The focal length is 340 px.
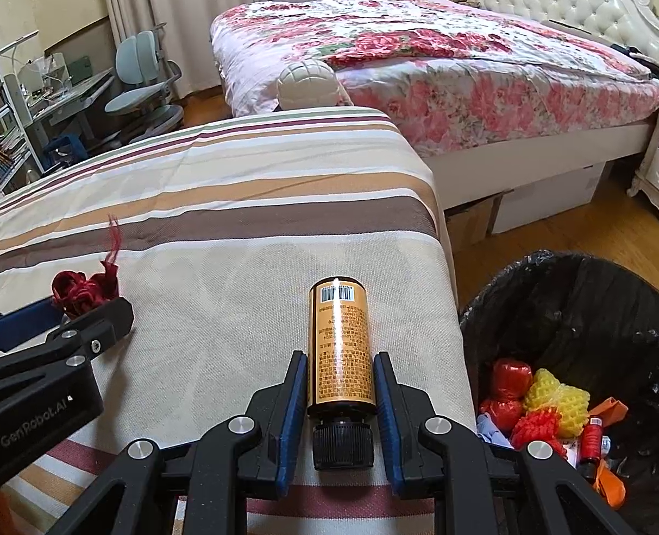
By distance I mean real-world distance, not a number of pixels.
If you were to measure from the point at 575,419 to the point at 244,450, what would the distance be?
0.289 meters

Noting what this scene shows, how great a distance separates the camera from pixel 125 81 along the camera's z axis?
181.2 cm

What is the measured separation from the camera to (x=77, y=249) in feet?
0.656

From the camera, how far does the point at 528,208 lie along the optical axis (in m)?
0.985

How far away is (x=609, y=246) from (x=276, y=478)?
141.3 centimetres

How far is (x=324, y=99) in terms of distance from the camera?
0.432 metres

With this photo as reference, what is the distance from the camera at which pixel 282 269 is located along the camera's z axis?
0.537 ft

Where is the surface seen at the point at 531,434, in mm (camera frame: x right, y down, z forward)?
(160, 132, 207)

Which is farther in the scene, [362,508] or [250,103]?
[250,103]

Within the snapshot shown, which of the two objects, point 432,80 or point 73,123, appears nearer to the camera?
point 432,80

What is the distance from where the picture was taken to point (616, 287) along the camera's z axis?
0.223m

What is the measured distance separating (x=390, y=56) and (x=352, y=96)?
122 millimetres

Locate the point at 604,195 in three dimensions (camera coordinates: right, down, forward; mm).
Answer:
(1287, -359, 1155)

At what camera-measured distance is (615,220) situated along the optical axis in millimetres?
1045

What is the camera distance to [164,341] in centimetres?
14.1

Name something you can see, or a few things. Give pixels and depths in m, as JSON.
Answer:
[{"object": "amber bottle", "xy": [339, 343], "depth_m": 0.110}]

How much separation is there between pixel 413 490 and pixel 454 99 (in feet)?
2.177

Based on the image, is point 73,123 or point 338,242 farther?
point 73,123
